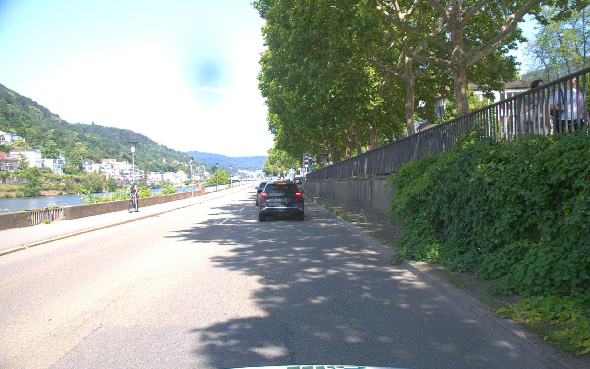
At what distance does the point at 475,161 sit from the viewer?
8097 mm

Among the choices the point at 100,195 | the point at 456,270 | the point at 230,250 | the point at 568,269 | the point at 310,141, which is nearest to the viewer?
the point at 568,269

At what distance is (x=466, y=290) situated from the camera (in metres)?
6.41

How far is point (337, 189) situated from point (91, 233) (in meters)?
16.8

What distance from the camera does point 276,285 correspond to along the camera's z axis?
7.42 metres

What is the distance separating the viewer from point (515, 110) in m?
7.67

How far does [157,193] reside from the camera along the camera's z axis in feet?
141

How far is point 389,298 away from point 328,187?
3060 cm

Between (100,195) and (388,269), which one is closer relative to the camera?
(388,269)

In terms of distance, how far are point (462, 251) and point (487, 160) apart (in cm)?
168

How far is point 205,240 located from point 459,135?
727cm

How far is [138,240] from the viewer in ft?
46.2

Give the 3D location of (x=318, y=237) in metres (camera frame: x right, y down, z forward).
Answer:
(0.52, 1.47, 13.71)

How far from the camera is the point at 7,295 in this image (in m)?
7.25

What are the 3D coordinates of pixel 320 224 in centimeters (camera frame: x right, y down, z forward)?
(71, 144, 1760)

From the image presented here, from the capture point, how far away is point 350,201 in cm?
2506

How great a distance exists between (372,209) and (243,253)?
881cm

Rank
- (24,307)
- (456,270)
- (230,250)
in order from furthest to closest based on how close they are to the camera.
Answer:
(230,250), (456,270), (24,307)

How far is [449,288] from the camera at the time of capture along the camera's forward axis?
659 cm

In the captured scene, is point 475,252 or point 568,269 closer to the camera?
point 568,269

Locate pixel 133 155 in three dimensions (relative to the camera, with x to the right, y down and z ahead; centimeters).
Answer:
(-1096, -160, 3262)

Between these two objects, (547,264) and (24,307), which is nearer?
(547,264)

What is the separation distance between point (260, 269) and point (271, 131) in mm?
68770
